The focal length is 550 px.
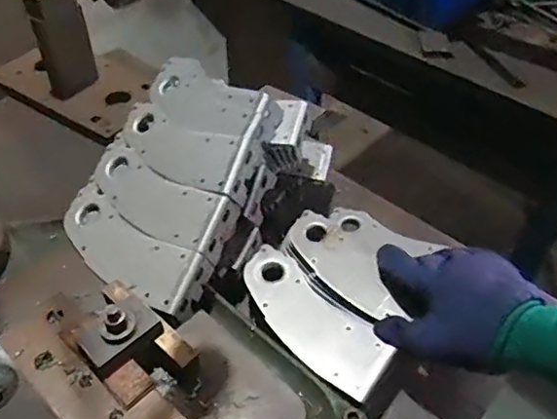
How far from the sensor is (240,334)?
1.700 ft

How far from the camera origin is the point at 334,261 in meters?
0.57

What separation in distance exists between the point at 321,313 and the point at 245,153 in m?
0.17

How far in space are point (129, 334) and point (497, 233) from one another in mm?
1428

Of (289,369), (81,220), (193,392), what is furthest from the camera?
(81,220)

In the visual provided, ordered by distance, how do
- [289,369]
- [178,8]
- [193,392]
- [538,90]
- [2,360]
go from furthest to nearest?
[178,8] > [538,90] > [289,369] > [193,392] > [2,360]

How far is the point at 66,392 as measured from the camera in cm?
41.7

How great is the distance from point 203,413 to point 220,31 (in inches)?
56.69

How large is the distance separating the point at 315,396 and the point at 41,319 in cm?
24.5

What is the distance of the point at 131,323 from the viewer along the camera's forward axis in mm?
434

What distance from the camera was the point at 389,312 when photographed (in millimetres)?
530

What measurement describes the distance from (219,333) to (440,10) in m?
0.74

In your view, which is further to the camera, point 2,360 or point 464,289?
point 464,289

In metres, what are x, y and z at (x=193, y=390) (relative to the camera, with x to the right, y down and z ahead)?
(-0.069, 0.146, 0.445)

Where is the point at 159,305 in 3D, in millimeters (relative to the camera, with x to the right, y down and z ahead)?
(-107, 86, 492)

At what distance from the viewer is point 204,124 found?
1.877 ft

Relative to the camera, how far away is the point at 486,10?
962 millimetres

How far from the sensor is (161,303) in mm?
494

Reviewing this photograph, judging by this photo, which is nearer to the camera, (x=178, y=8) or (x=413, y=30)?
(x=413, y=30)

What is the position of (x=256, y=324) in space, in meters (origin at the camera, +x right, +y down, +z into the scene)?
(-0.021, 0.109, 0.522)

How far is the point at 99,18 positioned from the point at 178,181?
0.97 metres

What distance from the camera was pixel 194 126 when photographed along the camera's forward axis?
577 millimetres

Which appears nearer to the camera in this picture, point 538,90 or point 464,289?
point 464,289
